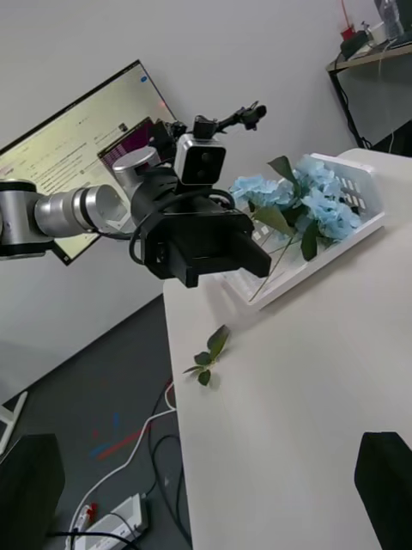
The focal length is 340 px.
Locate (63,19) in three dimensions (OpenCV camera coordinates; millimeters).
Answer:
(-785, -1456, 1891)

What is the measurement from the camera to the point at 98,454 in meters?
1.87

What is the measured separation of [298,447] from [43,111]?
232.1cm

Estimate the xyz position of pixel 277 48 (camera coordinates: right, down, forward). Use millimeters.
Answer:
(496, -1486, 2180)

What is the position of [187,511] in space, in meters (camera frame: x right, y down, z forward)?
(-0.055, 0.916, 1.299)

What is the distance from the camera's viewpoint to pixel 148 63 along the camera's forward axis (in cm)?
207.4

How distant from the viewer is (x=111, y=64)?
6.677 feet

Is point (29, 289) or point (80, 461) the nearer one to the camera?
point (80, 461)

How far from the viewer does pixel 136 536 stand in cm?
133.6

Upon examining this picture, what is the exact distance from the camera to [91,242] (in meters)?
1.99

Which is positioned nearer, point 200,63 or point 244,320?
point 244,320

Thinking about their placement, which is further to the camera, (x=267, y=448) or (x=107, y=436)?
(x=107, y=436)

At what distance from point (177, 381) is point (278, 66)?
229.3 centimetres

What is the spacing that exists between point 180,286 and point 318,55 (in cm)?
213.3

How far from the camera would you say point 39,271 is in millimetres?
2502

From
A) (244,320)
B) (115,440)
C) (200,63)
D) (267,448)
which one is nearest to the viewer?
(267,448)

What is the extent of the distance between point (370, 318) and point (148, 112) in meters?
1.97

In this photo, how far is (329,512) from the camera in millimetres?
380

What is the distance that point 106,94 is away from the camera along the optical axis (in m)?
1.93

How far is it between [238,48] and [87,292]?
2.02 m

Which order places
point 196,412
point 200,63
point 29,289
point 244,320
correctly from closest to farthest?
point 196,412 < point 244,320 < point 200,63 < point 29,289

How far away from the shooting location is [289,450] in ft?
1.51

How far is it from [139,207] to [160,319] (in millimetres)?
2242
